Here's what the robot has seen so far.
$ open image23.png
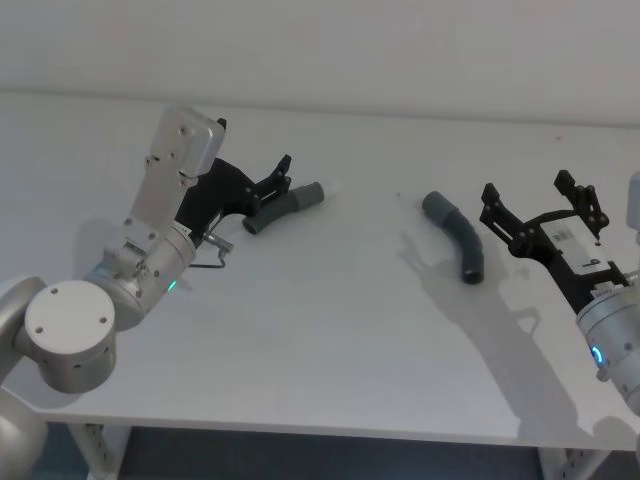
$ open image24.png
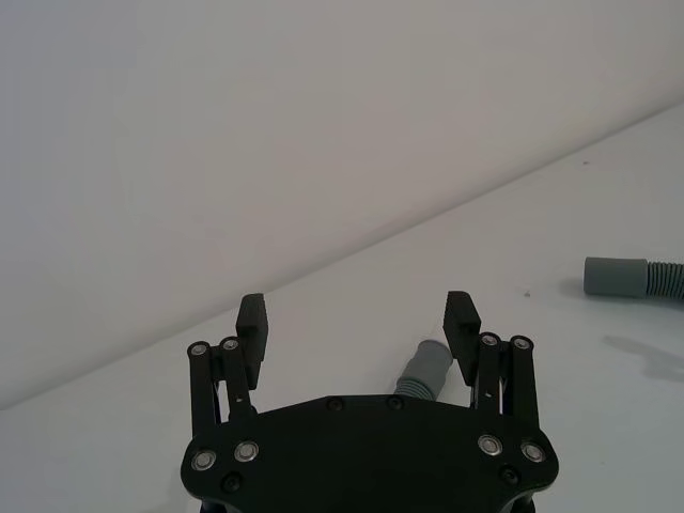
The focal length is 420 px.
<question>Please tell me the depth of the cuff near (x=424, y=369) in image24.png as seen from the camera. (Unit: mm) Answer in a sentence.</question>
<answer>The photo places the cuff near (x=424, y=369) in image24.png at a depth of 253 mm.</answer>
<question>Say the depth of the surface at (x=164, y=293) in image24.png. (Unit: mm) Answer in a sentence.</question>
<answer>The camera depth at the surface at (x=164, y=293) in image24.png is 351 mm.</answer>
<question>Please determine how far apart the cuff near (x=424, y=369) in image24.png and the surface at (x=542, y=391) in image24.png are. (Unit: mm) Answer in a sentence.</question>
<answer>In the real scene, the cuff near (x=424, y=369) in image24.png and the surface at (x=542, y=391) in image24.png are separated by 71 mm, point to point.</answer>
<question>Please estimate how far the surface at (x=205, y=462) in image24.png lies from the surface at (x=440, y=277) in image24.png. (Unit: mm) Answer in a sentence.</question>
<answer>The Euclidean distance from the surface at (x=205, y=462) in image24.png to the surface at (x=440, y=277) in image24.png measures 286 mm.</answer>
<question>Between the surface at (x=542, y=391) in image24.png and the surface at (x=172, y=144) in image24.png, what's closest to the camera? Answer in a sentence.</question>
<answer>Of the surface at (x=542, y=391) in image24.png and the surface at (x=172, y=144) in image24.png, nearest the camera position is the surface at (x=542, y=391) in image24.png.</answer>
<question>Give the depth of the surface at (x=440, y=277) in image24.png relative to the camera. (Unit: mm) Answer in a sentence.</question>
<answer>In camera coordinates, the surface at (x=440, y=277) in image24.png has a depth of 355 mm.</answer>
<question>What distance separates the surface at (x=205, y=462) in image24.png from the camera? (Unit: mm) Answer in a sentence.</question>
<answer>The surface at (x=205, y=462) in image24.png is at a depth of 94 mm.</answer>
